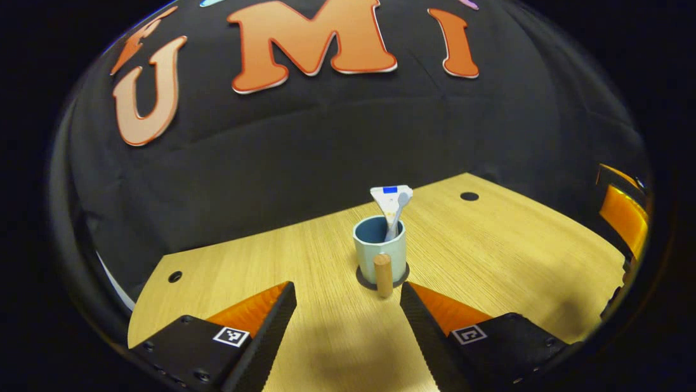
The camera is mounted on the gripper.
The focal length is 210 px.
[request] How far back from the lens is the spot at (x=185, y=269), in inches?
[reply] Close to 14.6 in.
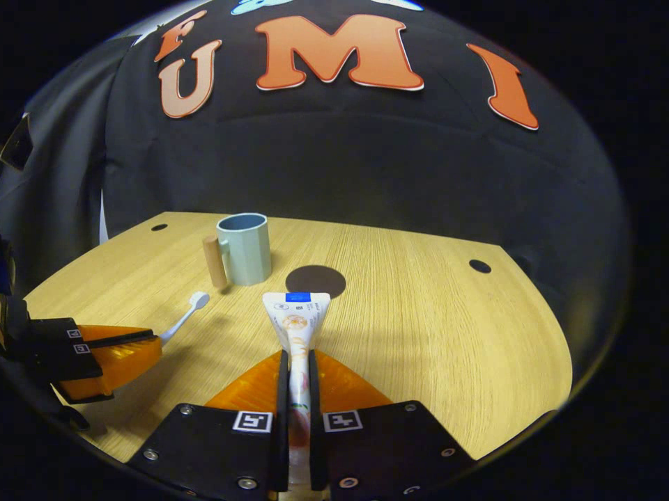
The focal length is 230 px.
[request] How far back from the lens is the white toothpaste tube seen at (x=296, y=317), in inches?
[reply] Close to 5.8 in.
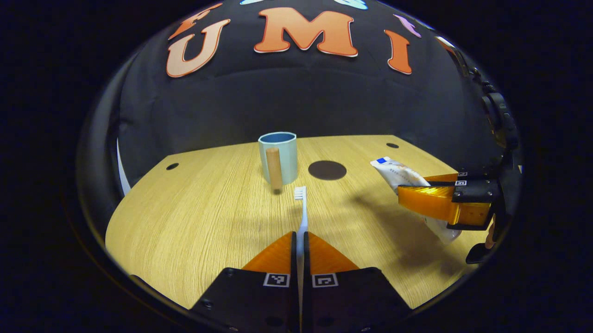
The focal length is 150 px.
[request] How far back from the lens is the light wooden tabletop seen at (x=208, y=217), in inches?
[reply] Close to 10.0 in.
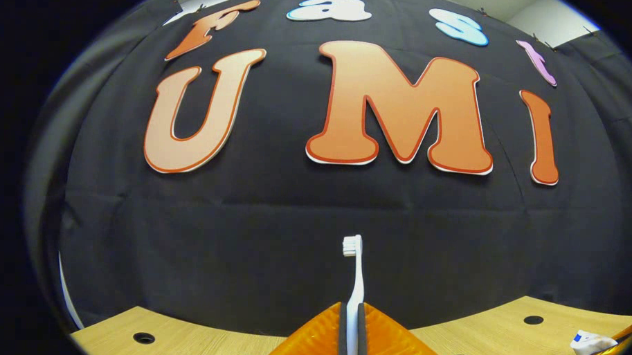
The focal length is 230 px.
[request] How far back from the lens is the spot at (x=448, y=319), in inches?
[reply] Close to 13.4 in.
